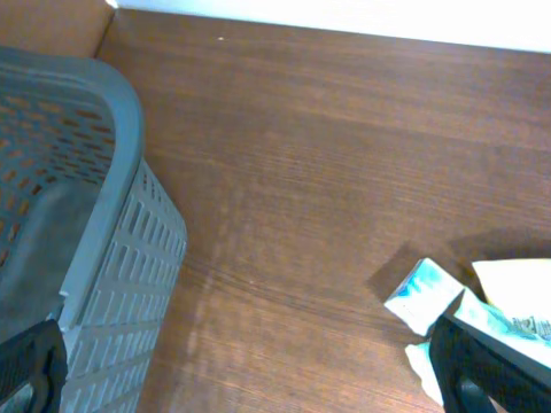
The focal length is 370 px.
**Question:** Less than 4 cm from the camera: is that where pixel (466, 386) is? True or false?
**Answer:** false

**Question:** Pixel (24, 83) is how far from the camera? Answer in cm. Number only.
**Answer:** 25.1

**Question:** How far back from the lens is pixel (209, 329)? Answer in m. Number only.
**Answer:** 0.469

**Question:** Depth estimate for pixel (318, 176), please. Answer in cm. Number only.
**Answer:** 51.6

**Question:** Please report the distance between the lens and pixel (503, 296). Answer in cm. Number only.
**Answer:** 42.4

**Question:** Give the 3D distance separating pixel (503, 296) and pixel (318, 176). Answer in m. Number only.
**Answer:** 0.255

